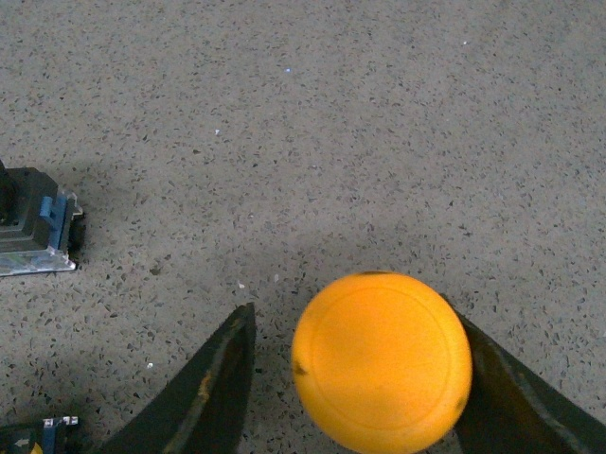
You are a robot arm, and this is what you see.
Question: distance camera the yellow button
Answer: 3 inches.

